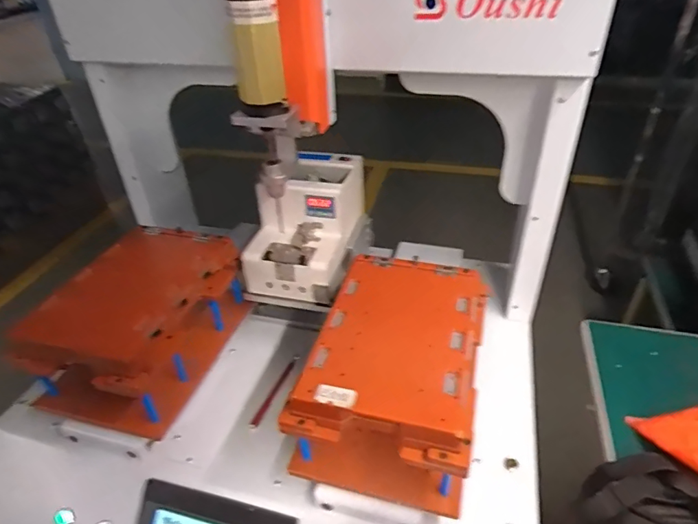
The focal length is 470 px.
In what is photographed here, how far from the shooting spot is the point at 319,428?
1.539 feet

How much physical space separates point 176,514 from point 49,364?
23.3 cm

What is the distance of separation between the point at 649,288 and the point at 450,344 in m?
1.075

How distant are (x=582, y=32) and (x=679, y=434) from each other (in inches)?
18.37

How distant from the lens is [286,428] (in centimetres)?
47.6

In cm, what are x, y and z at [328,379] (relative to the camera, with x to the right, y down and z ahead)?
(-2.1, 11.9, 47.8)

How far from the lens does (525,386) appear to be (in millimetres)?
666

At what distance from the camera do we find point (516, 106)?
2.096 ft

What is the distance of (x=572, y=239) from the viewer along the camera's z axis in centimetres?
199.4

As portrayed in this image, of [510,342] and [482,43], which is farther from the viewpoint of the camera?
[510,342]

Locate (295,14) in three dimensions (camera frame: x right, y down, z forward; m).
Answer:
(-0.057, -0.266, 0.505)

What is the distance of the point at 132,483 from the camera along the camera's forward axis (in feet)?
1.941

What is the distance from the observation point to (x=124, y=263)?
63.7 centimetres

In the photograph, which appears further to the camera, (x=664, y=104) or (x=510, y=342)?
(x=664, y=104)

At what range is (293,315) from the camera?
81.7cm

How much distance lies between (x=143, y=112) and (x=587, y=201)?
1.784 meters

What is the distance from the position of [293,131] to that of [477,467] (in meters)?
0.460

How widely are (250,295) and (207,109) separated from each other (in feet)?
1.016

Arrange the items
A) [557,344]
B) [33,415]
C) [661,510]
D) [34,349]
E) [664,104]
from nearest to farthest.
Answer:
1. [661,510]
2. [34,349]
3. [33,415]
4. [557,344]
5. [664,104]

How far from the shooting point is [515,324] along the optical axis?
760 mm

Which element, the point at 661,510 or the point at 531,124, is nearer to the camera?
the point at 661,510

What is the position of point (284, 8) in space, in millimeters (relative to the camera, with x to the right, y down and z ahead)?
(-67, -260, 485)

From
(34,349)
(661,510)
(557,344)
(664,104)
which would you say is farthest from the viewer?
(664,104)
